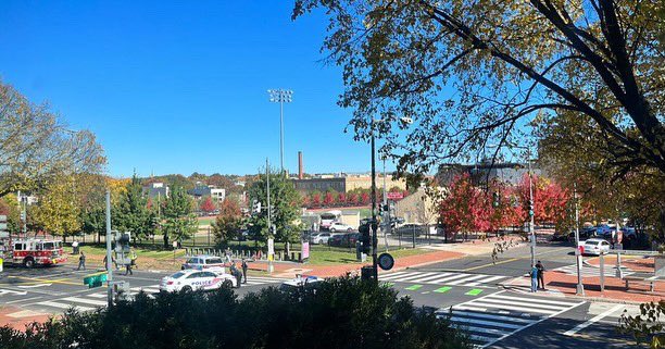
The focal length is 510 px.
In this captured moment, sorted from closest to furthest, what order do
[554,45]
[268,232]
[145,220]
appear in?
1. [554,45]
2. [268,232]
3. [145,220]

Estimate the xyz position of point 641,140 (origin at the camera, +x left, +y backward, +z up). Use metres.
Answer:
(-5.10, -8.46, 0.56)

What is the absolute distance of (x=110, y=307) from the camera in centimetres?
817

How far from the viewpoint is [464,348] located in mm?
7441

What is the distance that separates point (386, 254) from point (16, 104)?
20792mm

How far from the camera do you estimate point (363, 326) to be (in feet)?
26.5

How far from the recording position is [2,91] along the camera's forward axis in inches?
981

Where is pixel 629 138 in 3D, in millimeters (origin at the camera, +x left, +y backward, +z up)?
(-4178, -7215, 504)

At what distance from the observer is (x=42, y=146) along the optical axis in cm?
2705

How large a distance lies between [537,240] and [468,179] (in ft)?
174

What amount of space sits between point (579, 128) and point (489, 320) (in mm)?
12594

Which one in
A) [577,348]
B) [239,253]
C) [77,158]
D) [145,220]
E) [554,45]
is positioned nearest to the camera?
[554,45]

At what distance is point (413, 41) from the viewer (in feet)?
25.9

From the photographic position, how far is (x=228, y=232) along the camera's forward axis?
4778 centimetres

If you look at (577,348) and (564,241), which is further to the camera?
(564,241)

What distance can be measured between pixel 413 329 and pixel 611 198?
5.13 meters

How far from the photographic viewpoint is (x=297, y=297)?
353 inches

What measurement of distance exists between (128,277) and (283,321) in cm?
2862

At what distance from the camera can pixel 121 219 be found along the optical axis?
174 ft

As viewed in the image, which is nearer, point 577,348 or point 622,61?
point 622,61

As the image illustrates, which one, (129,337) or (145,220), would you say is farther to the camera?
(145,220)

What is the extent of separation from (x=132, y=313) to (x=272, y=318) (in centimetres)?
210

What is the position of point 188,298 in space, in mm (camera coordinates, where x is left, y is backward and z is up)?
(2165, -7719, -1863)
